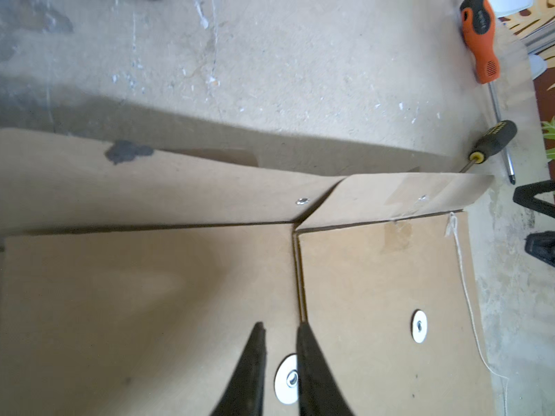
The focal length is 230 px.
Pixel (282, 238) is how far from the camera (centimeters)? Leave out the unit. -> 14.4
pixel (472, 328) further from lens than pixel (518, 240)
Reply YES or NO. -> NO
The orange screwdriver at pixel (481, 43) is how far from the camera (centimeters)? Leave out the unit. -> 30.8
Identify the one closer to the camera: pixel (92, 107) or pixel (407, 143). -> pixel (92, 107)
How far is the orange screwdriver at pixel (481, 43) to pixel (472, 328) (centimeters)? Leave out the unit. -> 34.6
